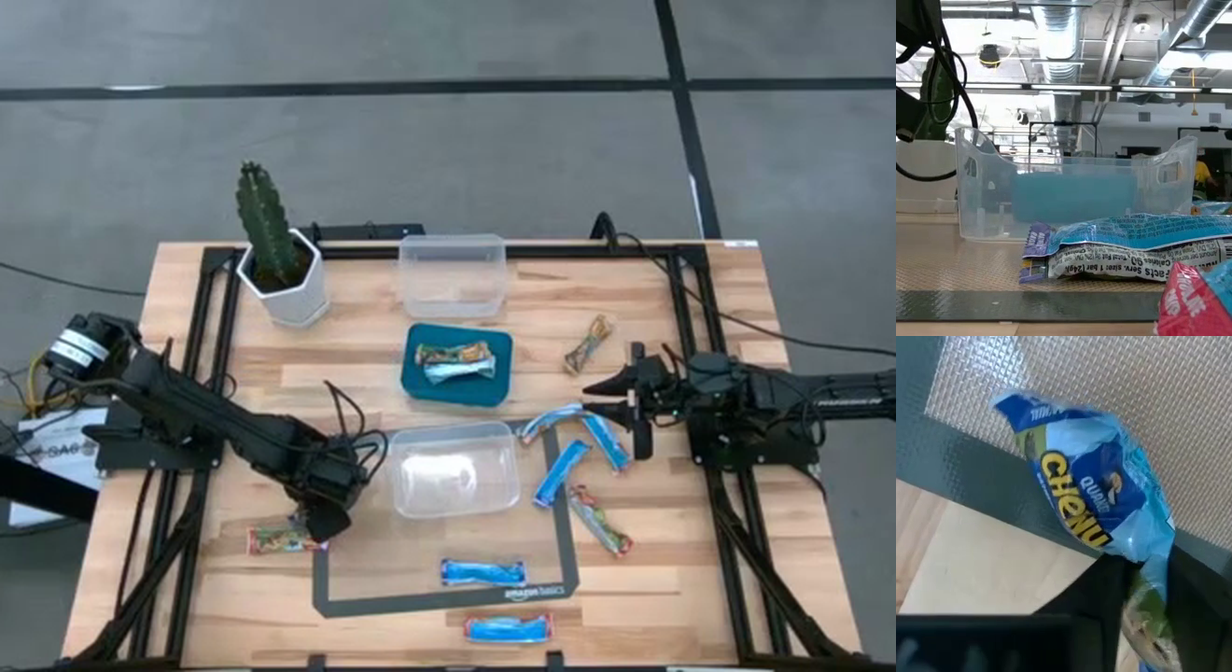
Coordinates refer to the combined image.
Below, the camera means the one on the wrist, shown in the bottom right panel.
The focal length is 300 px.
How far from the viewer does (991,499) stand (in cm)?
12.6

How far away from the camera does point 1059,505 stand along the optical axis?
0.292 feet

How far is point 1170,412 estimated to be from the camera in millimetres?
104

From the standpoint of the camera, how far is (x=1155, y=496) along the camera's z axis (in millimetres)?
86

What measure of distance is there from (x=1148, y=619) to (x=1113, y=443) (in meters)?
0.055

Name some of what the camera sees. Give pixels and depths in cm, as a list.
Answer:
- blue granola bar (1097, 499): 8.4 cm

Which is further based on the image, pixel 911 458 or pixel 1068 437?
pixel 911 458

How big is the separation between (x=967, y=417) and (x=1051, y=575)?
0.073 meters

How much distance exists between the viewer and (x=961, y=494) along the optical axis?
4.99 inches

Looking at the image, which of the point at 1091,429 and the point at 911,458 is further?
the point at 911,458

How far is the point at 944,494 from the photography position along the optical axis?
0.419 ft

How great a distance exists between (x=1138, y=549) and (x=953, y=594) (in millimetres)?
98

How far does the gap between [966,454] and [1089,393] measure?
0.051m

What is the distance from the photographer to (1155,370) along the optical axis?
0.326 feet

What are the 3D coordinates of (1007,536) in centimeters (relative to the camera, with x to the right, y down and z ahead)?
(-2.3, 1.3, 13.2)

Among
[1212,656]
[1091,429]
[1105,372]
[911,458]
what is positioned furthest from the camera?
[911,458]

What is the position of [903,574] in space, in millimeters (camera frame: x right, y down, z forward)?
(-69, 31, 146)

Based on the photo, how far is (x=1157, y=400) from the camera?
4.05 inches
